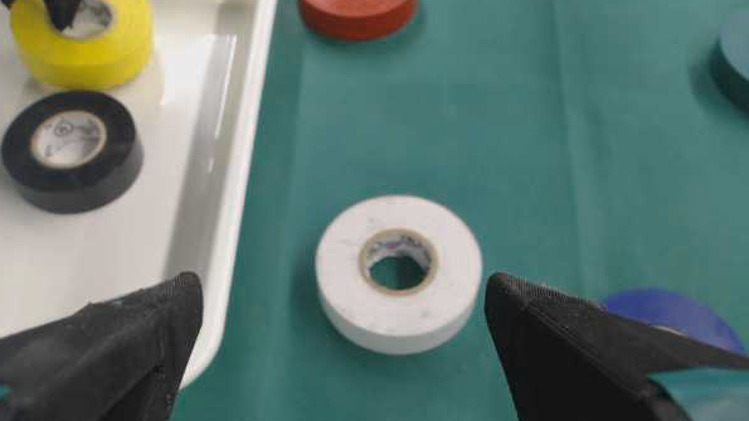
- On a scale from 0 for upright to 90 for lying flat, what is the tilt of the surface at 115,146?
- 85 degrees
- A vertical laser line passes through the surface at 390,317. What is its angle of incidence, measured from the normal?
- 0 degrees
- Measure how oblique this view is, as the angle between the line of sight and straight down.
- 35 degrees
